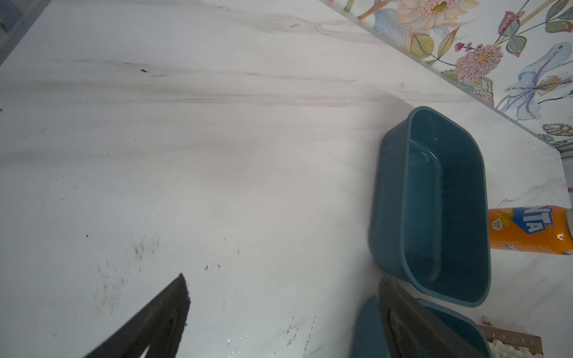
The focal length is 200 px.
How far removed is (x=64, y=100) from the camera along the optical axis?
0.678 feet

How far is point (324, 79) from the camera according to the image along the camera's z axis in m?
0.334

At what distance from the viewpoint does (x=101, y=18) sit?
0.236 m

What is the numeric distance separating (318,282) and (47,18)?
1.367ft

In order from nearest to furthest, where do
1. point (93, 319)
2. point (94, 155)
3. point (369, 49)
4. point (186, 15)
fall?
point (93, 319) → point (94, 155) → point (186, 15) → point (369, 49)

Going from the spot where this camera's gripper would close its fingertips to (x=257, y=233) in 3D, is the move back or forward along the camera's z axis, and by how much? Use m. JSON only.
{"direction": "forward", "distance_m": 0.149}

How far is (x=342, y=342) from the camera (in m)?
0.249

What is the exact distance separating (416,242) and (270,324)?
25.6 centimetres

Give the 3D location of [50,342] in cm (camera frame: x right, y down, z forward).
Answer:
(-19.4, 13.2, 16.7)

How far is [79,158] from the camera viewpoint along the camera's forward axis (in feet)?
0.658

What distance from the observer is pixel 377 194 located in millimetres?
305

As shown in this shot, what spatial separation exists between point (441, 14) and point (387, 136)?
0.286 metres

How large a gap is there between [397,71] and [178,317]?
49.1 centimetres

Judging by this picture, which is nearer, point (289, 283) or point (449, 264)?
point (289, 283)

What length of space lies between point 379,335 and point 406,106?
1.191 ft

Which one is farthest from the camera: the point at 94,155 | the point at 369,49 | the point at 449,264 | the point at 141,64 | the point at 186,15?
the point at 369,49

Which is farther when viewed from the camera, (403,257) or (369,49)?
(369,49)

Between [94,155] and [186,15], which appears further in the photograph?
[186,15]

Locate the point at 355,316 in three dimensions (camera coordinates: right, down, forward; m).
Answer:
(0.094, 0.175, 0.262)

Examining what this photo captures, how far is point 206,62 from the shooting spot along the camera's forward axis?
26.9cm

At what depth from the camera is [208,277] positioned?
216 millimetres

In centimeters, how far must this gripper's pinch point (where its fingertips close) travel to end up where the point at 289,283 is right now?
16.6

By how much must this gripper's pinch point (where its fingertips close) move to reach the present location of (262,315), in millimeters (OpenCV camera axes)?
(-23, 97, 131)

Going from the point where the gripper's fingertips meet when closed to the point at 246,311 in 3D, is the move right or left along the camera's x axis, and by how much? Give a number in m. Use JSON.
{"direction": "left", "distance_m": 0.040}

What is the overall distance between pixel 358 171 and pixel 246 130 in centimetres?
18.2

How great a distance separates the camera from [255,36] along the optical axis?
0.306 m

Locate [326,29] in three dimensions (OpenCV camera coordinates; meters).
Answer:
(0.078, -0.244, 0.363)
